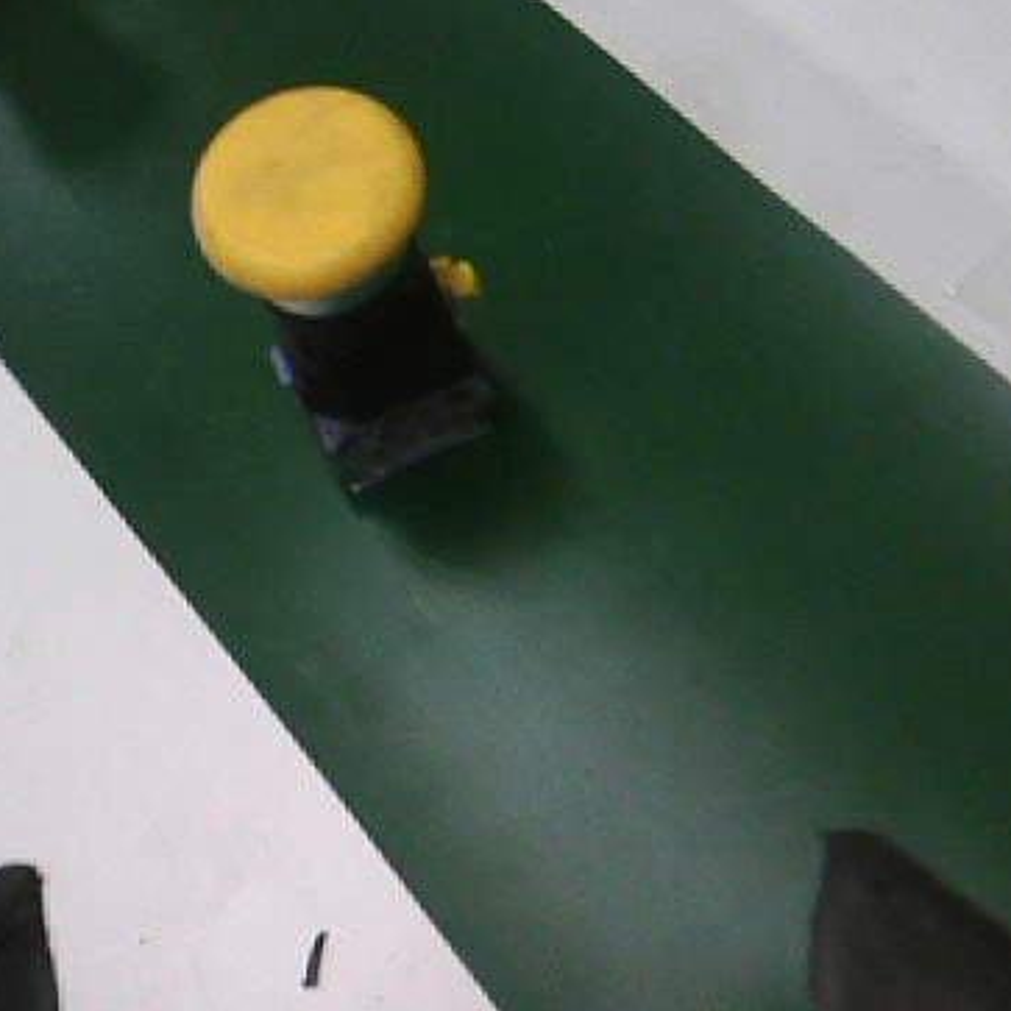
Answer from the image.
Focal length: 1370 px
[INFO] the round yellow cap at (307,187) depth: 18.3cm.
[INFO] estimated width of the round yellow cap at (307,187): 3.2cm.
